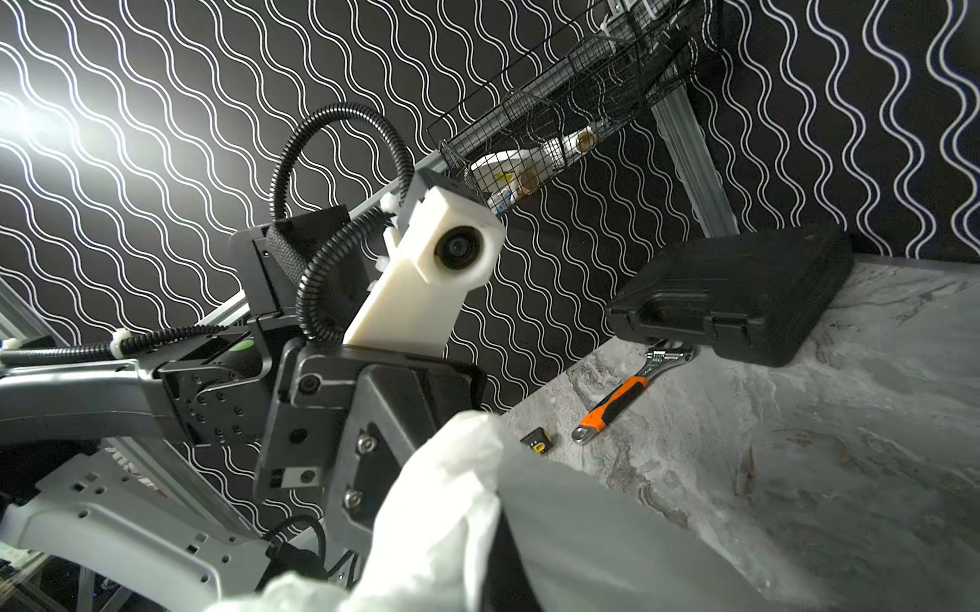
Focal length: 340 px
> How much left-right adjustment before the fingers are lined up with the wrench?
right: 0.195 m
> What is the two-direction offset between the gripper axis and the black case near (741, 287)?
right: 0.311 m and down: 0.079 m
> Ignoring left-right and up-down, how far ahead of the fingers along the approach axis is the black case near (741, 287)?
0.308 m
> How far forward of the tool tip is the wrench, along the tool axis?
0.292 m
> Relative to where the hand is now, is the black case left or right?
right
